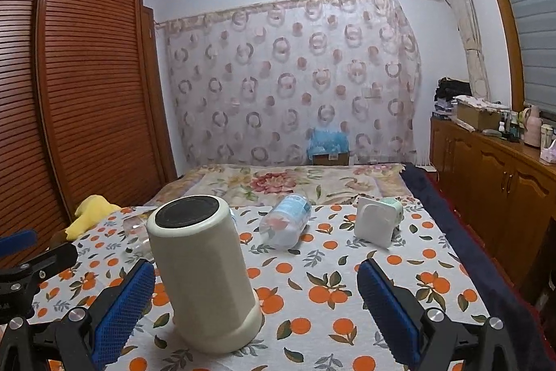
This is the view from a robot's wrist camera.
How long is the plastic bottle @ 286,221 in actual size? Roughly is fine. Answer 'N/A' if you can't see it.
Answer:
90 millimeters
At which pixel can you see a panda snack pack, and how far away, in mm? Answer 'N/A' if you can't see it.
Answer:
N/A
